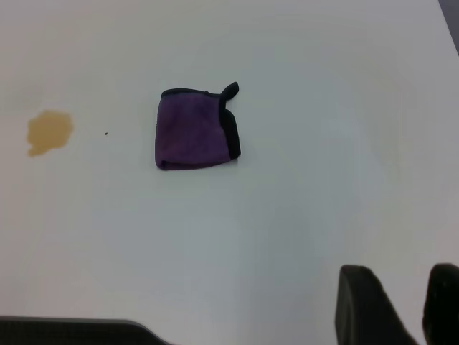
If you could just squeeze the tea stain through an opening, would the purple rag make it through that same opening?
no

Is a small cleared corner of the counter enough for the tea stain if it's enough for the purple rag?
yes

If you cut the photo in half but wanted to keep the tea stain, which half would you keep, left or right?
left

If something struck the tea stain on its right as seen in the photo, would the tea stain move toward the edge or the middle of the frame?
the edge

